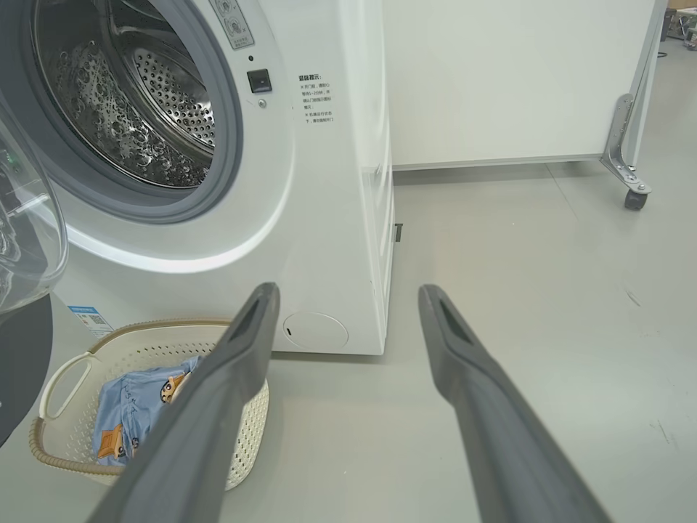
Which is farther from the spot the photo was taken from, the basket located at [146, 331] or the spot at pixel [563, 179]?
The spot at pixel [563, 179].
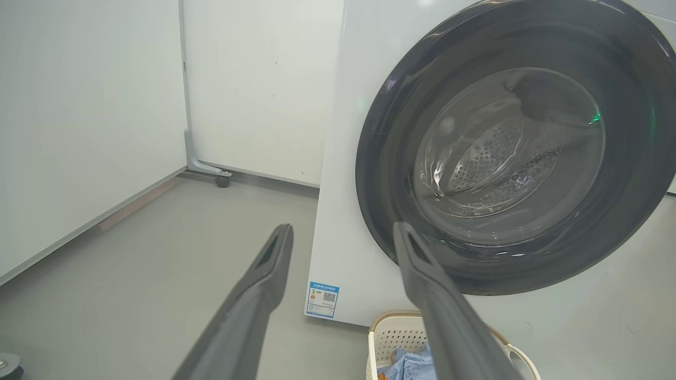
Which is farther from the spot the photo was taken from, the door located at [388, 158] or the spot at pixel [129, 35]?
The spot at pixel [129, 35].
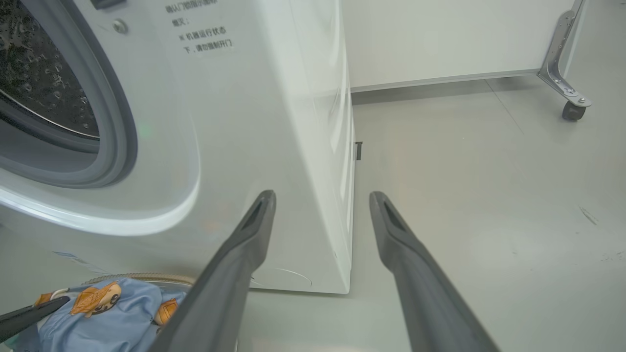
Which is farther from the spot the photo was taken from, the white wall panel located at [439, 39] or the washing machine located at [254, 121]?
The white wall panel.
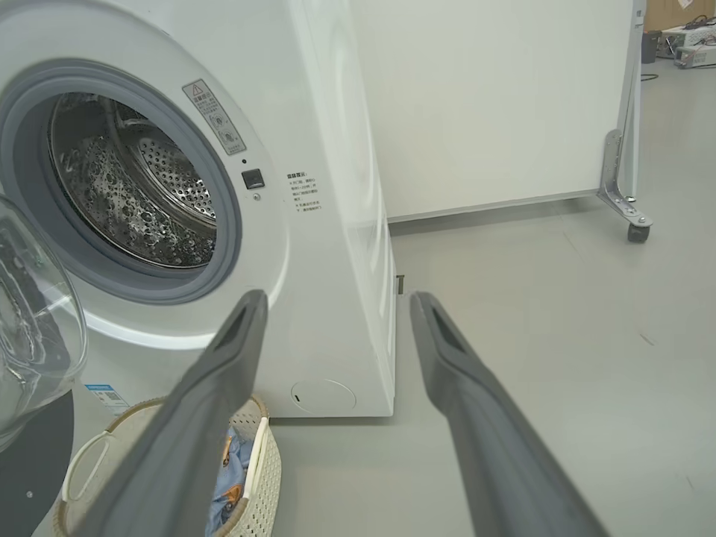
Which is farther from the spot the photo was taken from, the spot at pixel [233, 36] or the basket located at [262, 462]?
The basket located at [262, 462].
